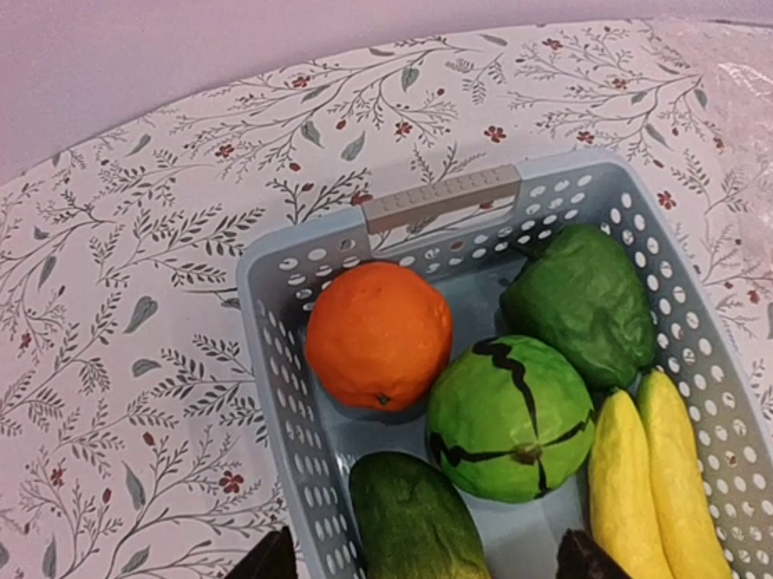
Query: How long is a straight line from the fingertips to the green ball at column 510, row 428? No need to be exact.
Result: 10cm
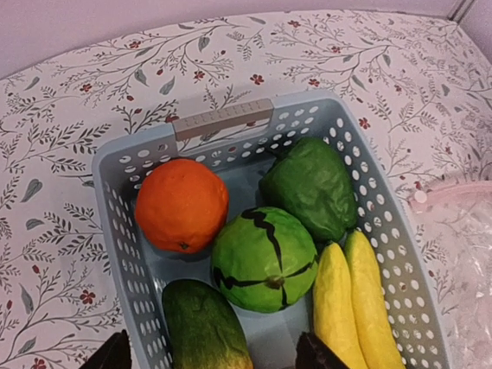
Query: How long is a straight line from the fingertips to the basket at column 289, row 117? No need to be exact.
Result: 20cm
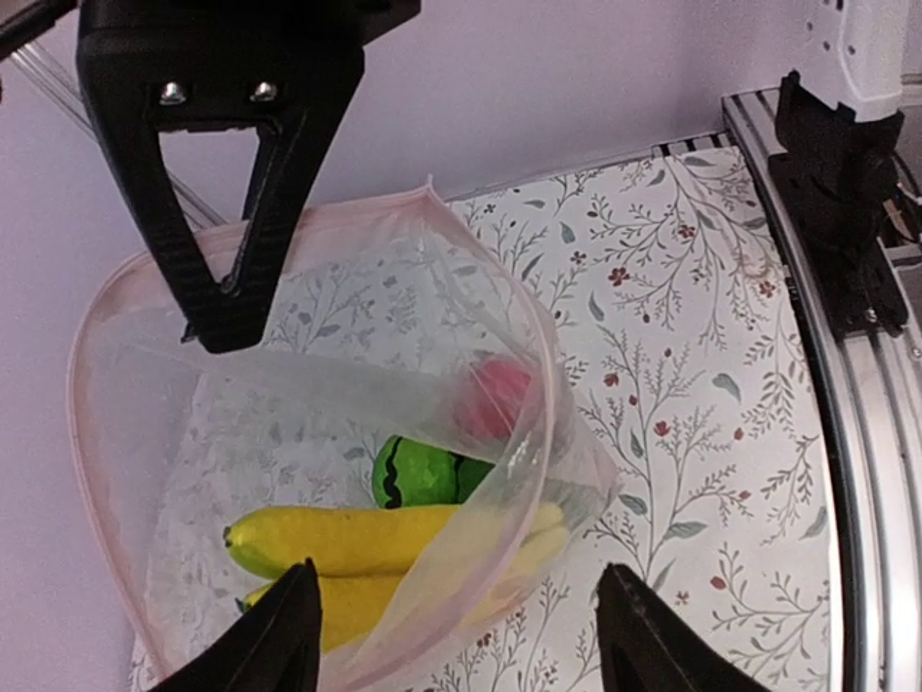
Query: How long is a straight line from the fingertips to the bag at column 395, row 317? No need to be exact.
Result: 42cm
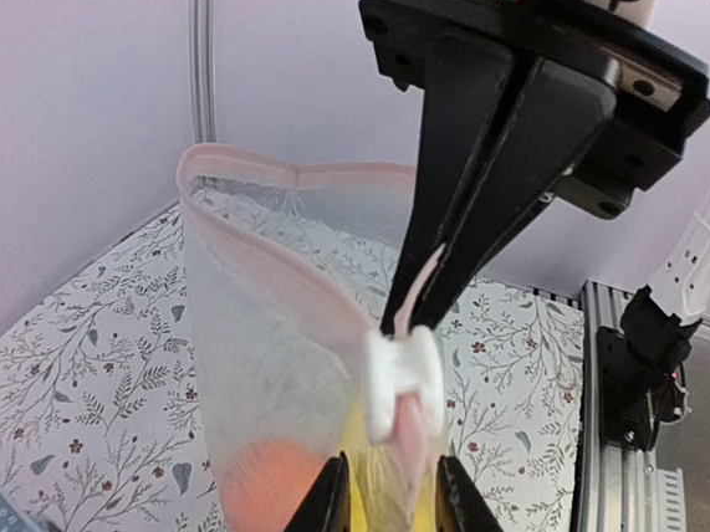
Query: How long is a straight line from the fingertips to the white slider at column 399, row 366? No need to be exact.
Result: 3cm
